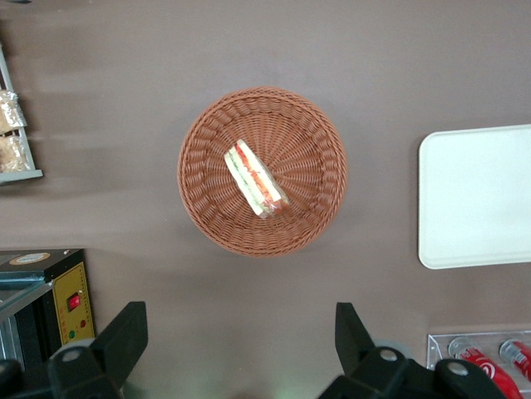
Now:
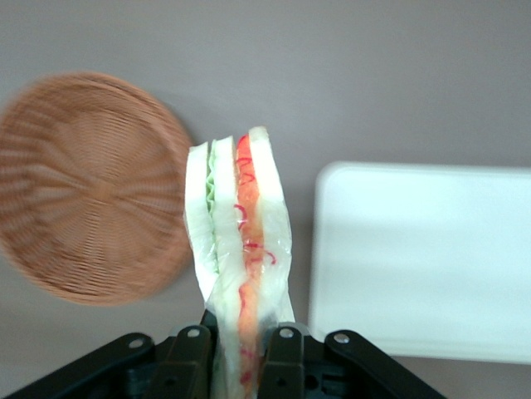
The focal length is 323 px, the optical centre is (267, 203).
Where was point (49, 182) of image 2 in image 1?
[218, 171]
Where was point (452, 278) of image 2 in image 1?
[515, 205]
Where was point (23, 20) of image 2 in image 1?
[190, 53]
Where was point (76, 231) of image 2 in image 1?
[241, 206]
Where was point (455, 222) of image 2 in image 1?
[514, 164]
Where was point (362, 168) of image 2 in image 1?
[447, 134]
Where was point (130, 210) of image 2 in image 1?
[282, 185]
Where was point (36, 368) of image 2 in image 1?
[213, 314]
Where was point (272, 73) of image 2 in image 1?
[377, 72]
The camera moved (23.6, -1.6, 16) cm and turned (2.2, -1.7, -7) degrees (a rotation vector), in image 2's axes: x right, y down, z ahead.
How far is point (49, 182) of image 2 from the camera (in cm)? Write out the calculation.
In image 1: (218, 171)
Lens distortion: small
Without the rotation = (218, 171) rotated by (-2.2, 1.7, 7) degrees = (231, 178)
Disparity in x = 231 − 49 = 182 px
Pixels from centre = 231 − 267 = -36 px
Depth = (focal length × move right − pixels from centre × move ahead) / disparity = (323 × 23.6 − (-36) × 16) / 182 = (7622.8 − (-576)) / 182 = 8198.8 / 182 = 45.0 cm
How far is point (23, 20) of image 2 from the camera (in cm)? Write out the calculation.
In image 1: (190, 53)
Lens distortion: small
Without the rotation = (190, 53) rotated by (-2.2, 1.7, 7) degrees = (219, 61)
Disparity in x = 219 − 23 = 196 px
Pixels from centre = 219 − 267 = -48 px
Depth = (focal length × move right − pixels from centre × move ahead) / disparity = (323 × 23.6 − (-48) × 16) / 196 = (7622.8 − (-768)) / 196 = 8390.8 / 196 = 42.8 cm
